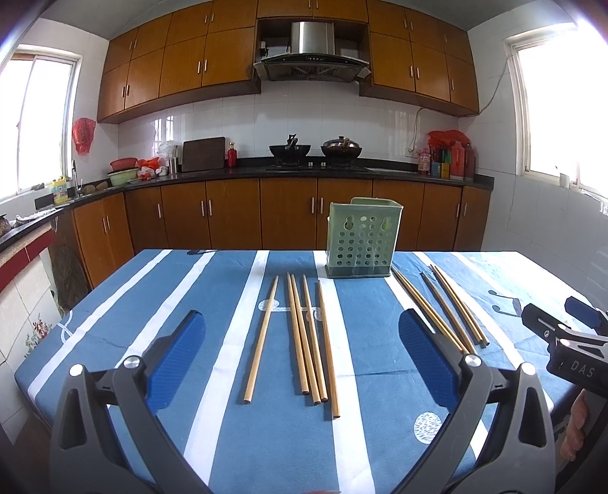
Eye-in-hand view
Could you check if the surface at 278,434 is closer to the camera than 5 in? no
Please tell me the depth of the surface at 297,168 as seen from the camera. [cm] 153.1 cm
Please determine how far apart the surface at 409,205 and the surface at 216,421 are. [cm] 169.5 cm
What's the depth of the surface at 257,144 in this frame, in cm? 189.1 cm
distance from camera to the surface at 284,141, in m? 1.890 m
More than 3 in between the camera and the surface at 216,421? yes
